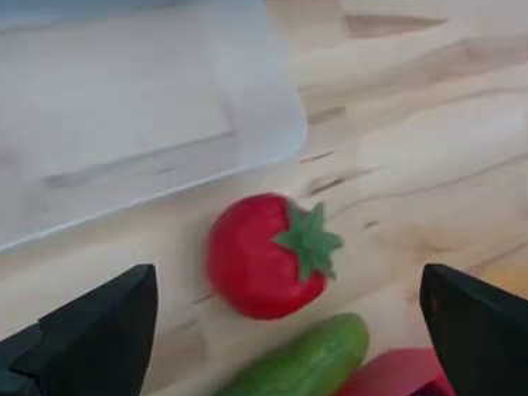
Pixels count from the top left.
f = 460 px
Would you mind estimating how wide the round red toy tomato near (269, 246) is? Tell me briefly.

Close to 0.066 m.

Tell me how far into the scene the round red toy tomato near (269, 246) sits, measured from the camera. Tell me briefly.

The round red toy tomato near (269, 246) sits about 0.226 m away.

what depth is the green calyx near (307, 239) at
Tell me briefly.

It's roughly 0.236 m from the lens.

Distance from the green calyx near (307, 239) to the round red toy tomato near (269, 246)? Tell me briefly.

Close to 0.023 m.

